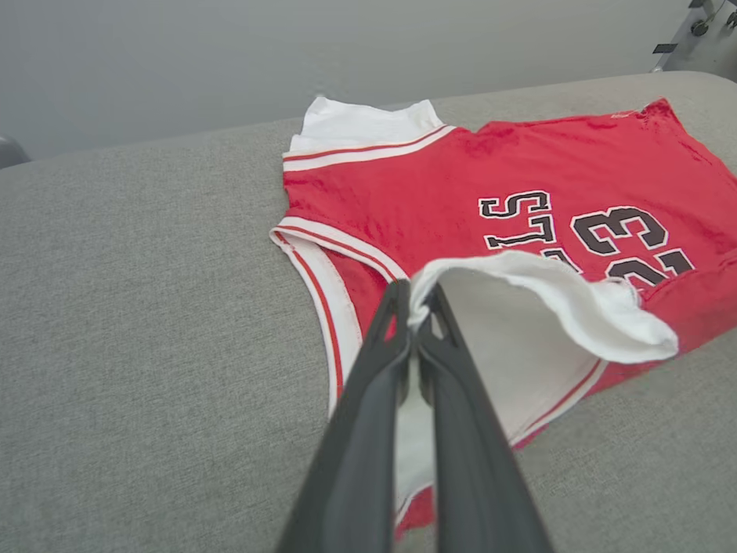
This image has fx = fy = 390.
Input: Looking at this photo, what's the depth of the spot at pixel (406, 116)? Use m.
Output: 0.375 meters
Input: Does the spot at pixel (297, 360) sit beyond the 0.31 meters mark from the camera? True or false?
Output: false
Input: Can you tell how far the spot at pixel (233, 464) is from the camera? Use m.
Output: 0.199 meters
